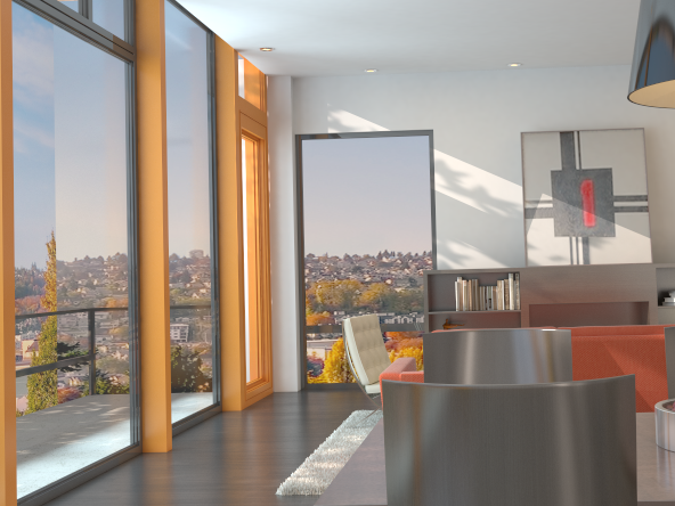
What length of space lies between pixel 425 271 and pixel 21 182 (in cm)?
472

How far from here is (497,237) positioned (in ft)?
32.7

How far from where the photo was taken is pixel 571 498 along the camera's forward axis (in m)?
1.77

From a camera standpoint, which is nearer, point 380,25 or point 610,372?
point 610,372

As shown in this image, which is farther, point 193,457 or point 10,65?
point 193,457

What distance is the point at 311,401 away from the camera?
30.4ft

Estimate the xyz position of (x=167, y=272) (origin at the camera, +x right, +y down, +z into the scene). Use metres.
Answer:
(-1.15, 0.13, 7.02)

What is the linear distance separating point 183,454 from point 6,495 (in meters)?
2.13

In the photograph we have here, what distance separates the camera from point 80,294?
6088 millimetres

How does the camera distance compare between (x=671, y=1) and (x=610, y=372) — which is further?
(x=610, y=372)

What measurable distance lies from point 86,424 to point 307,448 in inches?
58.2

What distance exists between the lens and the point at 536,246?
9562 millimetres

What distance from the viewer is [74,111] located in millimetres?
6065

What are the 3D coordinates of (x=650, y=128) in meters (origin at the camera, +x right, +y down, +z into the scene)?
(3.09, -1.23, 9.74)

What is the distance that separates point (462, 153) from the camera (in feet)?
32.9

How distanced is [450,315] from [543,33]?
2935mm

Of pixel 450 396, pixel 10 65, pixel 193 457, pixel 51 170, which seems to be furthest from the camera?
pixel 193 457

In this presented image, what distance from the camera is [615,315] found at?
9117mm

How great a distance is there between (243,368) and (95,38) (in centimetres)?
361

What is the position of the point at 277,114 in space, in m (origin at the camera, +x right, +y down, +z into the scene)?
(-0.59, -1.39, 10.19)

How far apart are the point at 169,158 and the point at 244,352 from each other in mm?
2096

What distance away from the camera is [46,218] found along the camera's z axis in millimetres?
5666

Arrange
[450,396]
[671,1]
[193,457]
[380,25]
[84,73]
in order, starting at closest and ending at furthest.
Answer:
[450,396]
[671,1]
[84,73]
[193,457]
[380,25]
